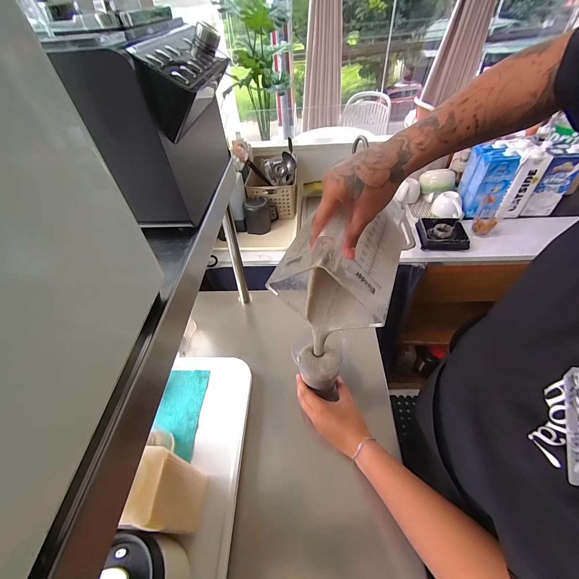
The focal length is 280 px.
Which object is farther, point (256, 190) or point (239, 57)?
point (239, 57)

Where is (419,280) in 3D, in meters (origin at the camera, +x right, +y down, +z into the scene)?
(0.406, -0.029, 0.873)

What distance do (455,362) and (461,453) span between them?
0.11 metres

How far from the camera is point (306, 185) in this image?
1123 millimetres

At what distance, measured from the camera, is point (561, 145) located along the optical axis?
83.2 cm

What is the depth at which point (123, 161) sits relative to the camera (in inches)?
11.64

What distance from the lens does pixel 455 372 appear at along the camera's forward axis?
375mm

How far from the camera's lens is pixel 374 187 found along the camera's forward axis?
12.29 inches

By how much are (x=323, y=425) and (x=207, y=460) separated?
216mm

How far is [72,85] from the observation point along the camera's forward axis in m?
0.24

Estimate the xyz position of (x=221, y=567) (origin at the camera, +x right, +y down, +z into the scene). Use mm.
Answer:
(-102, 418, 421)

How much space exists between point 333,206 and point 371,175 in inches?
2.03

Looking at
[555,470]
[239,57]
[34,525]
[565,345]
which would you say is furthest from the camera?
[239,57]

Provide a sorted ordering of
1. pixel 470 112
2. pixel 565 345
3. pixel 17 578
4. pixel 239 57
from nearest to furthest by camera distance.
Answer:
pixel 565 345 → pixel 470 112 → pixel 17 578 → pixel 239 57

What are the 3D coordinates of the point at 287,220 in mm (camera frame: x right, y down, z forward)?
(-7, -251, 1019)

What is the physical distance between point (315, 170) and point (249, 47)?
1.59 meters

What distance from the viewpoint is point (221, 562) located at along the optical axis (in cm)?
42.7

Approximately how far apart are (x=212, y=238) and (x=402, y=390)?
114.8 cm

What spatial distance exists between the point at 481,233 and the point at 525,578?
35.40 inches

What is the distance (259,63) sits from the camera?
5.904 ft

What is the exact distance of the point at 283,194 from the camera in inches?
37.86

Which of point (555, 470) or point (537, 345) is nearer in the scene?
point (555, 470)

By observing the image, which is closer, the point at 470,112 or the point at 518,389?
the point at 518,389
